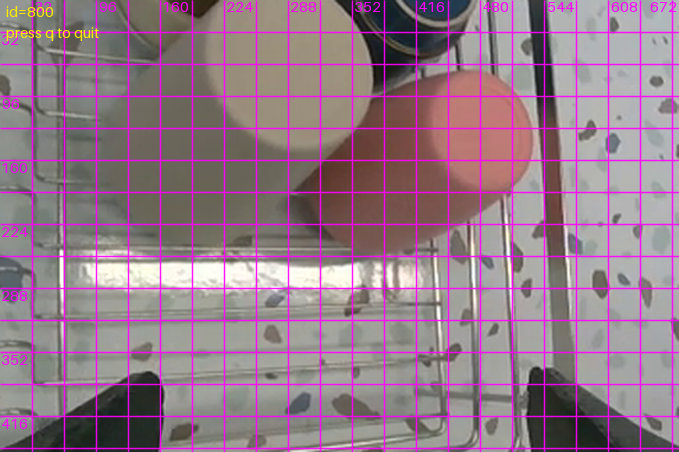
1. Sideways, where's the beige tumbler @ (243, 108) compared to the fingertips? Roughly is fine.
4 centimeters to the left
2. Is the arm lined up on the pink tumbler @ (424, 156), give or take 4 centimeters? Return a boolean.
false
